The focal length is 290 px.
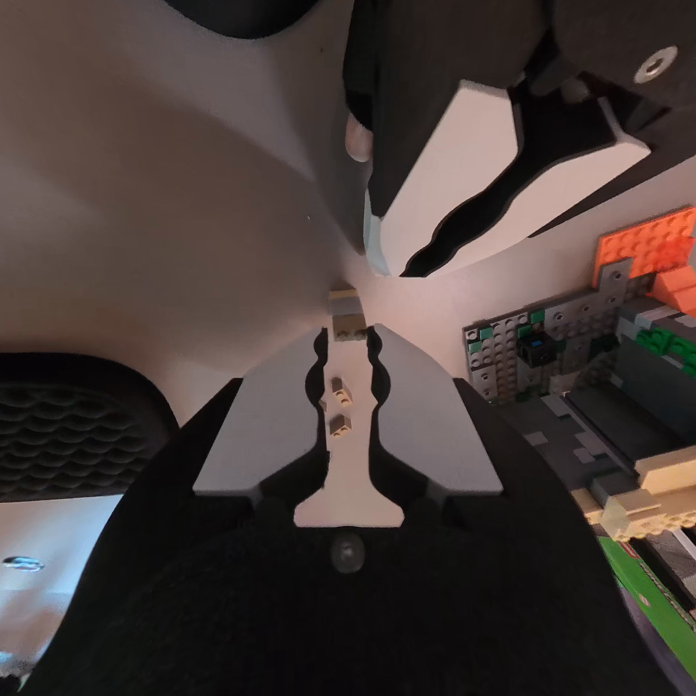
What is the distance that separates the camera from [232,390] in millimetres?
90

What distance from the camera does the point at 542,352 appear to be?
181 millimetres

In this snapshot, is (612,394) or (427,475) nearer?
(427,475)

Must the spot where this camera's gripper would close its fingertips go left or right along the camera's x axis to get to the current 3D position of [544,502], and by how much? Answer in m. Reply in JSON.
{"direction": "right", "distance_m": 0.041}

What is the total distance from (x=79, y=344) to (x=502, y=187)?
22.8cm

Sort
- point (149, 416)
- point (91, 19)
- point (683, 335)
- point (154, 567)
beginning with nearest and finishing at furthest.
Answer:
point (154, 567)
point (91, 19)
point (683, 335)
point (149, 416)

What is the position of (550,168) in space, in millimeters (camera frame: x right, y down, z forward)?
(55, -49, 79)

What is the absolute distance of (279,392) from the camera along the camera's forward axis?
0.09 meters

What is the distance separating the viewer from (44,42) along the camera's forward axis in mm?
105

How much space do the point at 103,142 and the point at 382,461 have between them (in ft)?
0.55

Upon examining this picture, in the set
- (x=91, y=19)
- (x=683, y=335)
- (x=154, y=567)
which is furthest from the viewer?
(x=683, y=335)

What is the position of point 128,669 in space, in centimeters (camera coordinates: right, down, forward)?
(-2.9, 4.2, 3.8)

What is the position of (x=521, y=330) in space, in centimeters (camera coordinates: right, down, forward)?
(11.1, -1.1, 18.7)

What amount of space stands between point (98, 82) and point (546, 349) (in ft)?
0.82

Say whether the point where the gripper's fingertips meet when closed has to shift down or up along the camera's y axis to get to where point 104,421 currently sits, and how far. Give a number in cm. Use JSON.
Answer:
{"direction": "down", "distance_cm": 5.5}

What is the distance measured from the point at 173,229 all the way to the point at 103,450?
6.30 inches

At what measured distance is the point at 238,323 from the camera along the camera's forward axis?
6.87 inches

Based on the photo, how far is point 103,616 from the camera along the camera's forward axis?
46 millimetres

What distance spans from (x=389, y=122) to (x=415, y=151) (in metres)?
0.01

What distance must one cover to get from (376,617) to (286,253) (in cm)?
14.7

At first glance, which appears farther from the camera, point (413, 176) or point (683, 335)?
point (683, 335)

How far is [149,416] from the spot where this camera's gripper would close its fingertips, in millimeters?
148

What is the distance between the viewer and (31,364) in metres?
0.17

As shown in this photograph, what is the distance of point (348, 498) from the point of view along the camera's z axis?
0.29 meters

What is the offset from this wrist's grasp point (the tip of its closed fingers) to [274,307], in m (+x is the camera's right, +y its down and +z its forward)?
(-0.043, -0.015, 0.027)

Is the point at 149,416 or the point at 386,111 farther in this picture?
the point at 149,416

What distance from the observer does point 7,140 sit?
11.9cm
